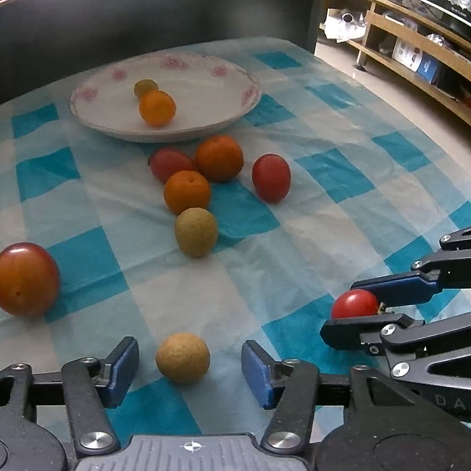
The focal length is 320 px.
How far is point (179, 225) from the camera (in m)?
0.190
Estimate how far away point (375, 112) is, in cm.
30.5
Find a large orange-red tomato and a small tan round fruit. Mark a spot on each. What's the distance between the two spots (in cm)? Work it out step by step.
Large orange-red tomato: at (24, 279), depth ≈ 15.3 cm
Small tan round fruit: at (183, 357), depth ≈ 14.5 cm
Offset across the image ≈ 9.2 cm
Depth offset = 15.3 − 14.5 = 0.8 cm
Straight-line distance = √(offset across the image² + depth offset²) = √(9.2² + 0.8²) = 9.2 cm
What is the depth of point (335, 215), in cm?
21.9
